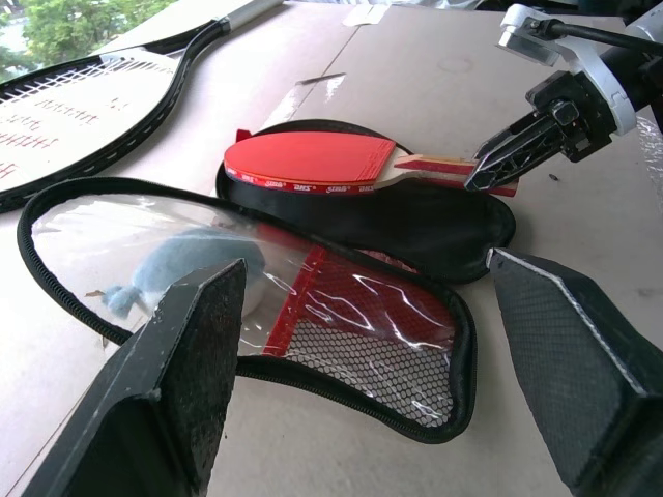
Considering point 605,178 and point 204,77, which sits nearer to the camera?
point 605,178

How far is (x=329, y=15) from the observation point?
26.18 inches

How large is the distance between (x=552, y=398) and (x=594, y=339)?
0.017 meters

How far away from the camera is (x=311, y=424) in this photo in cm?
23.2

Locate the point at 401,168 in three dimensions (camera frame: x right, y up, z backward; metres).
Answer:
(0.053, 0.064, -0.314)

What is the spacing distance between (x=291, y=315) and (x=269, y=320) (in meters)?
0.015

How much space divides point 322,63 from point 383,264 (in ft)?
1.196

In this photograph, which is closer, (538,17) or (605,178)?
(538,17)

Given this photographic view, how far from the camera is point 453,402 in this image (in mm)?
234

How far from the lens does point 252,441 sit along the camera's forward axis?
22.6 cm

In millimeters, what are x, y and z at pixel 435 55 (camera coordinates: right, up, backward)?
(138, 261, -541)

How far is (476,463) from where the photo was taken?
0.705 feet

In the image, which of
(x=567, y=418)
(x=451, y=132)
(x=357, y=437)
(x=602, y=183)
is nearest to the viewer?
(x=567, y=418)

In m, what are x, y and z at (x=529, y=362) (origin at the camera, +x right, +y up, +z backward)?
(0.040, -0.023, -0.083)

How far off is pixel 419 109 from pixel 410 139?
0.195 ft

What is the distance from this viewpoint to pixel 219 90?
0.509 m

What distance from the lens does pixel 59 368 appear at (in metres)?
0.259

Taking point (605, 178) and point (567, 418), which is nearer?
point (567, 418)

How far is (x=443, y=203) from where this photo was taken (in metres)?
0.334

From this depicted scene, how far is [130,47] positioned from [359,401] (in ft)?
1.905

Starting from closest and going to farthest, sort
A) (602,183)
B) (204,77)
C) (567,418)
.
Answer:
(567,418) < (602,183) < (204,77)

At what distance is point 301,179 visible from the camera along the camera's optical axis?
0.299m

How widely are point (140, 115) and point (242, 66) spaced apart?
163 millimetres
